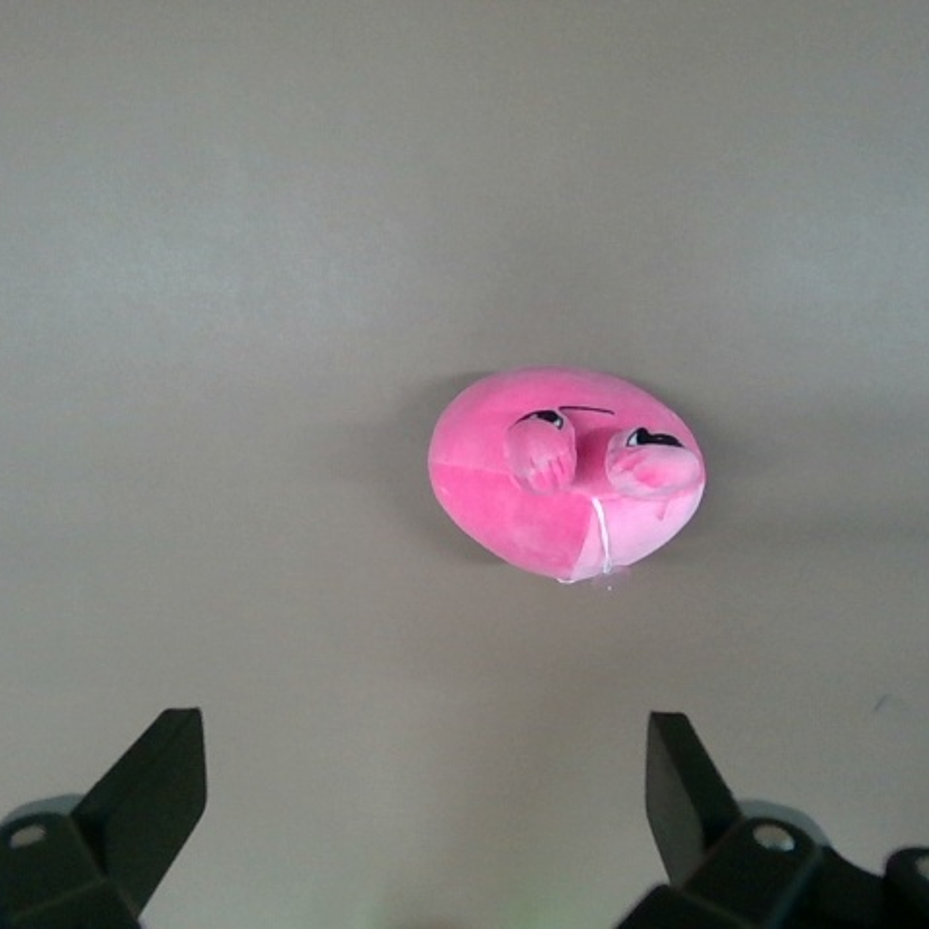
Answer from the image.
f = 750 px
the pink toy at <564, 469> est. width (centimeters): 17.6
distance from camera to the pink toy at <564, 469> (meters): 0.413
